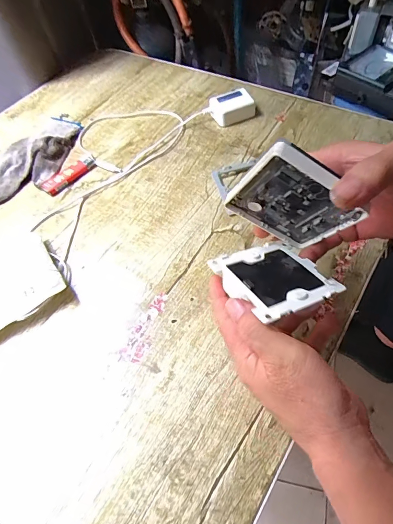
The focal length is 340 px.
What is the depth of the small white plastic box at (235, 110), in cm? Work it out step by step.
Edge pixels: (210, 114), (254, 100)
True size: about 7.3 cm
Apparent size = sqrt((254 - 210)^2 + (114 - 100)^2) = 46 px
Distance from the camera = focal length * true size / apparent size = 340 * 7.3 / 46 = 54.0 cm
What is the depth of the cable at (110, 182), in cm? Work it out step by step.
Edge pixels: (208, 107), (64, 283)
True size: about 32.8 cm
Apparent size = sqrt((208 - 64)^2 + (283 - 107)^2) = 227 px
Distance from the camera = focal length * true size / apparent size = 340 * 32.8 / 227 = 49.1 cm
